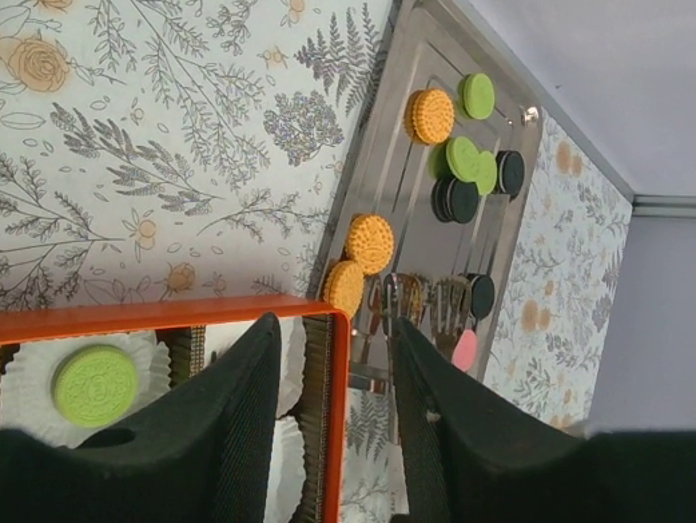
how much behind pixel (644, 26) is pixel (639, 177)
In cm, please.
=> Seen from the camera, pixel (639, 177) lies further off than pixel (644, 26) by about 34.1 centimetres.
Let me know the depth of pixel (482, 426). In cm, please.
=> The distance between the lens and pixel (482, 426) is 7.9 centimetres.
Need the closer of pixel (430, 463) and pixel (333, 300) to the camera.
=> Looking at pixel (430, 463) and pixel (333, 300), what sits nearer the lens is pixel (430, 463).
Guess how far pixel (523, 388) is from the lens. In cm, please.
=> From the viewpoint of this photo, pixel (523, 388) is 69.5 centimetres away.
